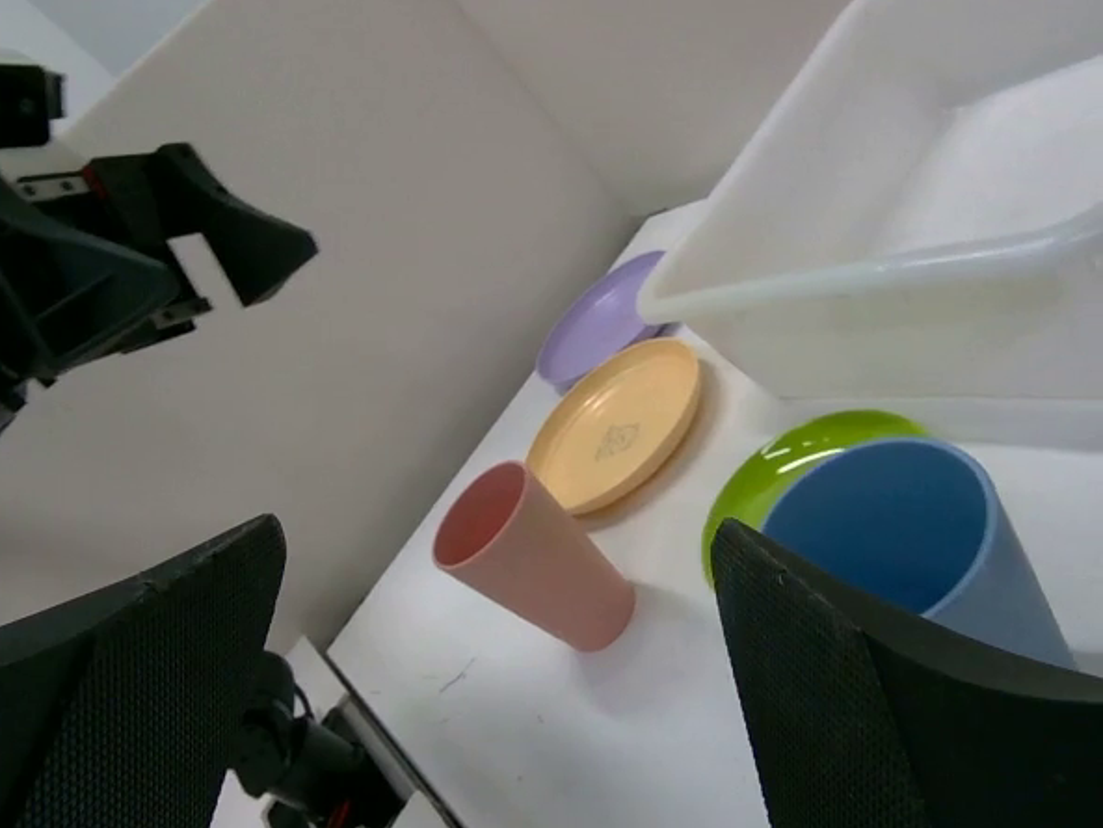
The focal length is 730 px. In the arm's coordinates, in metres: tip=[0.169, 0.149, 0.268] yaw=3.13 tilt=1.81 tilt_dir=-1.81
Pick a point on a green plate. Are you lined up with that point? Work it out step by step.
Green plate: pixel (770, 471)
Going straight down, the gripper lands: below the image
Offset right in the image ≈ 0.007 m
Offset up in the image ≈ 0.281 m
Image right, in the arm's axes = (cos(yaw), sin(yaw)) = (cos(3.13), sin(3.13)) = (-1.000, 0.012)
Image up, in the arm's axes = (-sin(yaw), cos(yaw)) = (-0.012, -1.000)
Move = offset right × image right + offset up × image up = 0.007 × (-1.000, 0.012) + 0.281 × (-0.012, -1.000) = (-0.010, -0.281) m
Target = tip + move = (0.169, 0.149) + (-0.010, -0.281) = (0.159, -0.132) m
Length of the move = √((-0.010)² + (-0.281)²) = 0.281 m
Lined up (within 0.02 m)? 0.281 ≥ 0.02, so no
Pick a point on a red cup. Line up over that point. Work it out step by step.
Red cup: pixel (510, 542)
Going straight down, the gripper lands: below the image
Offset right in the image ≈ -0.130 m
Offset up in the image ≈ 0.230 m
Image right, in the arm's axes = (cos(yaw), sin(yaw)) = (cos(3.13), sin(3.13)) = (-1.000, 0.012)
Image up, in the arm's axes = (-sin(yaw), cos(yaw)) = (-0.012, -1.000)
Move = offset right × image right + offset up × image up = -0.130 × (-1.000, 0.012) + 0.230 × (-0.012, -1.000) = (0.127, -0.232) m
Target = tip + move = (0.169, 0.149) + (0.127, -0.232) = (0.296, -0.083) m
Length of the move = √(0.127² + (-0.232)²) = 0.264 m
Lined up before the move (within 0.02 m)? 0.264 ≥ 0.02, so no
